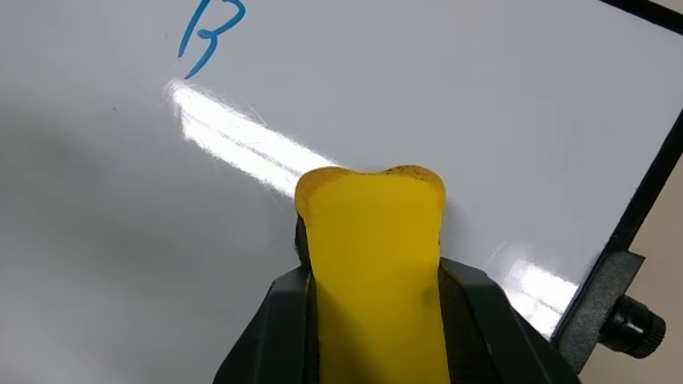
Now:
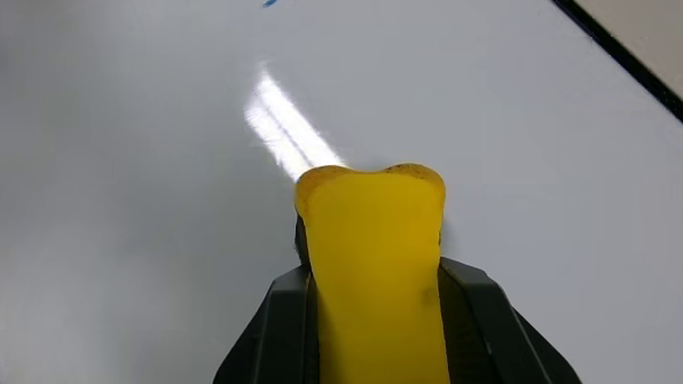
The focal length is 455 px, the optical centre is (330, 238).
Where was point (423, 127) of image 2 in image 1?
[138, 8]
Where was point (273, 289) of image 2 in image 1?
on the gripper
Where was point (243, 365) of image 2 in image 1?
on the gripper
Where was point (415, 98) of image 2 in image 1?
out of view
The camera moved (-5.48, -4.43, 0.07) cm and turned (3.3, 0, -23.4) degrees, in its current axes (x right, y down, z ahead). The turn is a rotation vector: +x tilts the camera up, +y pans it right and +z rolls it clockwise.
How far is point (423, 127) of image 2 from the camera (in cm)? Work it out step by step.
Match in image 1: (138, 8)
Lens distortion: small
Corrected for the turn = (138, 8) rotated by (-3.3, 0, 23.4) degrees = (243, -15)
Disparity in x = 243 − 423 = -180 px
Pixels from centre = 243 − 330 = -87 px
Depth = (focal length × move right − pixels from centre × move ahead) / disparity = (455 × (-5.48) − (-87) × 0.07) / (-180) = (-2493.4 − (-6.09)) / (-180) = -2487.31 / (-180) = 13.8 cm
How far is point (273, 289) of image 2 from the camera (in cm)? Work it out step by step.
Match in image 1: it moves with the camera, so can't triangulate
Depth by eye ≈ 8.5 cm
